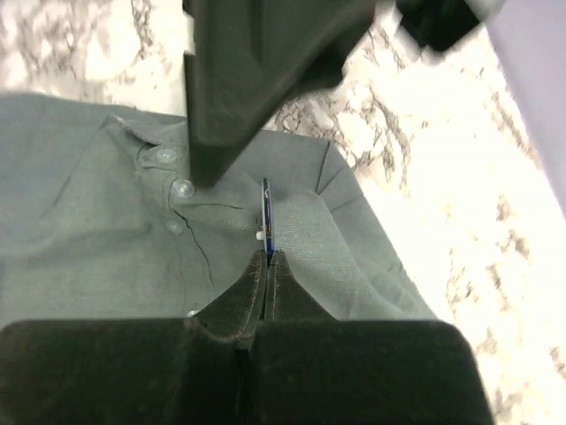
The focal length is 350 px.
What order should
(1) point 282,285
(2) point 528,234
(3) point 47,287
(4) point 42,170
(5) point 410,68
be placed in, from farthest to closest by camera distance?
(5) point 410,68 → (2) point 528,234 → (4) point 42,170 → (3) point 47,287 → (1) point 282,285

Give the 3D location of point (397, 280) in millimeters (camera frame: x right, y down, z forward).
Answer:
(102, 60, 316)

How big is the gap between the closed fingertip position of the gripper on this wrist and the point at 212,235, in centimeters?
14.3

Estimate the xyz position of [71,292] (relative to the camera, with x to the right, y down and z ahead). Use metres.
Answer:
(-0.157, 0.057, 0.251)

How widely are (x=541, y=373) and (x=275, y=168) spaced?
32.9 cm

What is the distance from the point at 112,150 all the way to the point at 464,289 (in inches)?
13.96

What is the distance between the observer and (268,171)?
0.343 meters

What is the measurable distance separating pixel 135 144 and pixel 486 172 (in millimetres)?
389

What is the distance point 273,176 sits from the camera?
1.122 feet

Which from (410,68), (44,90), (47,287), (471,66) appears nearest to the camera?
(47,287)

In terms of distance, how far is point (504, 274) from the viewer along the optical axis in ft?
1.205

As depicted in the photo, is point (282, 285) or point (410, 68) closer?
point (282, 285)

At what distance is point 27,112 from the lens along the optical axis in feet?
0.977

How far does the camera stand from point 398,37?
466mm

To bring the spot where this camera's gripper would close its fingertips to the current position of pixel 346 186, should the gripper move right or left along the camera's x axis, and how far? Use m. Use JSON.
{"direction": "right", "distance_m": 0.067}

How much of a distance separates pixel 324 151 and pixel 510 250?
235 mm

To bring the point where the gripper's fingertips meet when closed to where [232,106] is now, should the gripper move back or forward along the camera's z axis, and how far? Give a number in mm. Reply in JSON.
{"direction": "back", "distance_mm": 28}

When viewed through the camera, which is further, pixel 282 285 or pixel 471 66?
pixel 471 66

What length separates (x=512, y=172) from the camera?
1.394ft

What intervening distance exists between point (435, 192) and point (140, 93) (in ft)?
1.083

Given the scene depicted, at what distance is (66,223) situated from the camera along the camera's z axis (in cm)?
25.2

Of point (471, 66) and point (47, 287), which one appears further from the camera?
point (471, 66)

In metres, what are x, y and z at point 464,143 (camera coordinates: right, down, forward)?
(0.220, -0.086, 0.423)

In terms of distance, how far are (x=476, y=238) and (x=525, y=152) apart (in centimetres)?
16.1

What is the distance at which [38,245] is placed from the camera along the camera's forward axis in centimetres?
24.3

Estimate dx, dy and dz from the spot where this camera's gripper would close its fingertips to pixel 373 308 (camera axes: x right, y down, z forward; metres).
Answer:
(0.075, 0.054, 0.123)

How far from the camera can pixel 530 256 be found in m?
0.384
